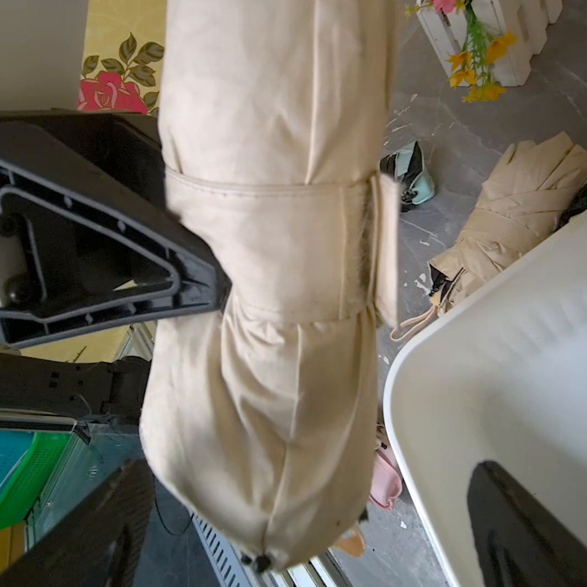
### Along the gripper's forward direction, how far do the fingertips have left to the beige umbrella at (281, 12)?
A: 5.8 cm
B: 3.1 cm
B

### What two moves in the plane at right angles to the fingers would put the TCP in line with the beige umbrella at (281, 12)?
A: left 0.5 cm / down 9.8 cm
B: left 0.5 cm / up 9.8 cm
B

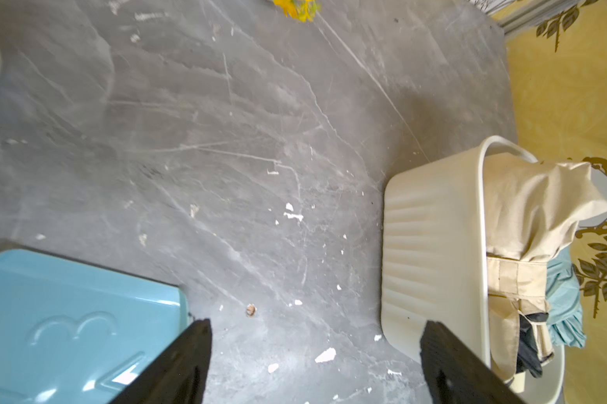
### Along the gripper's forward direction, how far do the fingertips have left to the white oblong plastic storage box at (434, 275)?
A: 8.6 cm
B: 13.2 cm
B

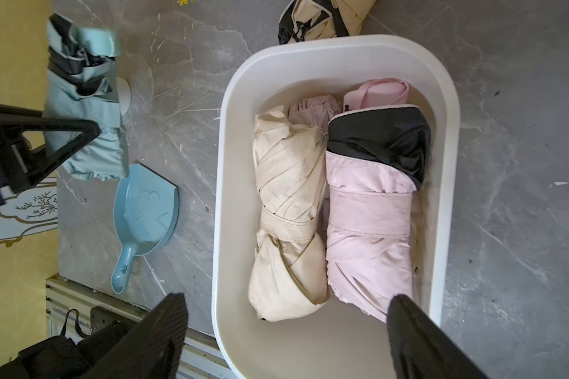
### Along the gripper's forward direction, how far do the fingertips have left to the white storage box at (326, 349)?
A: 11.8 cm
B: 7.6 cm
B

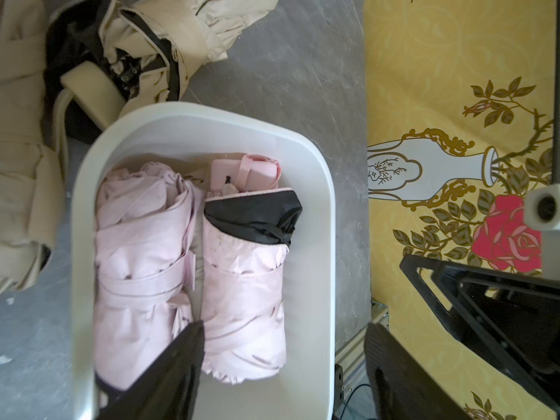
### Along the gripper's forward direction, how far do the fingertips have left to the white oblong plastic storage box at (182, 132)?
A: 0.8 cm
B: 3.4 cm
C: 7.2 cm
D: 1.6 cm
C

